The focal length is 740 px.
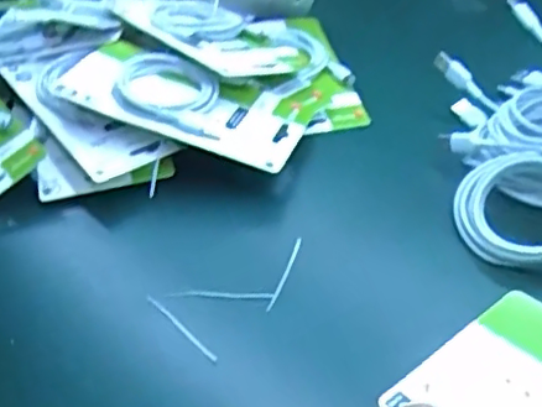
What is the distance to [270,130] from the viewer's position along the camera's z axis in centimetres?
53.7

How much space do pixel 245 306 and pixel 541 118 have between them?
0.260 meters

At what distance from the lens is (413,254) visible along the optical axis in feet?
1.928

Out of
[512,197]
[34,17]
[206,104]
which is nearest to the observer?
[512,197]

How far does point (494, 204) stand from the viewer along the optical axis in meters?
0.501

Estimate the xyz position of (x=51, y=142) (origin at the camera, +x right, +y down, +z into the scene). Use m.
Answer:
(-0.167, -0.046, 0.551)

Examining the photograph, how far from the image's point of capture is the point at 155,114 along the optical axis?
517 millimetres

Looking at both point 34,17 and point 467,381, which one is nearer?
point 467,381

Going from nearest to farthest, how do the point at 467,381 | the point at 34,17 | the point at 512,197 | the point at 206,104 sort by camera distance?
the point at 467,381, the point at 512,197, the point at 206,104, the point at 34,17

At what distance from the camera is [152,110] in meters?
0.514

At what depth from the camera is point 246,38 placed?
1.961ft

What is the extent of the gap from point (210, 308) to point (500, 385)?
0.301m

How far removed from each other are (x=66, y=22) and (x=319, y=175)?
0.249 meters

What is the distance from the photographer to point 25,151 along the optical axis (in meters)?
0.527

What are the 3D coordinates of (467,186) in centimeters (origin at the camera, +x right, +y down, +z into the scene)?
(12.6, -1.1, 48.3)

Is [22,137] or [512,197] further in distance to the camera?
[22,137]

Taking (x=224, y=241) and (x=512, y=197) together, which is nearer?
(x=512, y=197)

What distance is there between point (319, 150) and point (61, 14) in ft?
0.800

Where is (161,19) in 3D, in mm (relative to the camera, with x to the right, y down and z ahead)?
(-90, -151, 600)

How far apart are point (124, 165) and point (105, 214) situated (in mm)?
41

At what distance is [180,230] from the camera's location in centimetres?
55.5

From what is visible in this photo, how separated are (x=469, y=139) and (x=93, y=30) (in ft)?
1.027

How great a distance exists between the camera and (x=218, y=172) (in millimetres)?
539
